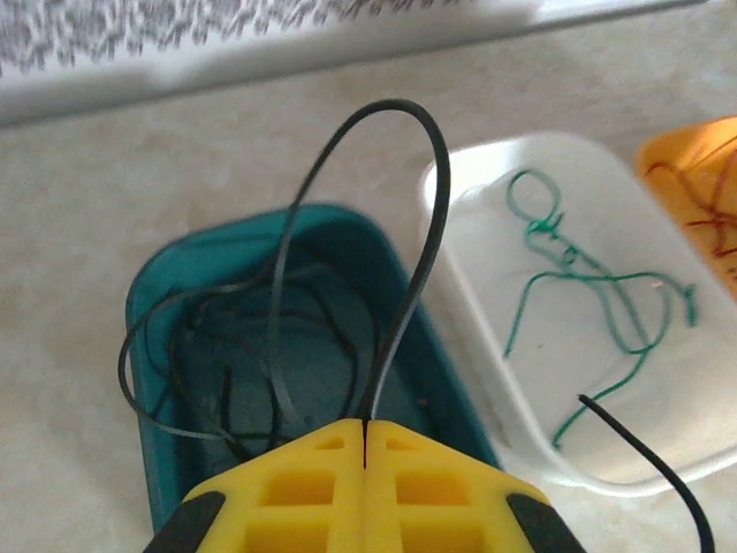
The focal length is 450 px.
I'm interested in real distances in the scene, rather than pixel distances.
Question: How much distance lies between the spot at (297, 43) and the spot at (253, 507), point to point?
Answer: Close to 49.5 cm.

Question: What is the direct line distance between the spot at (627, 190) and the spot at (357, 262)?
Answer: Around 20.6 cm.

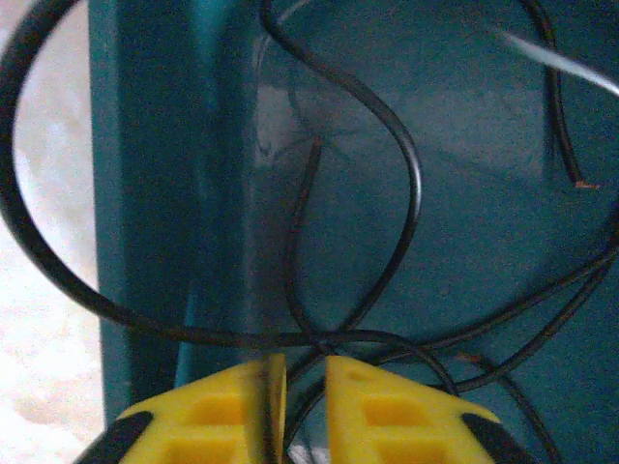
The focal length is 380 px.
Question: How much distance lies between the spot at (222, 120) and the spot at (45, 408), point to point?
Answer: Close to 12.8 cm.

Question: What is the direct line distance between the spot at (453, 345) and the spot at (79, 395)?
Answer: Around 13.8 cm.

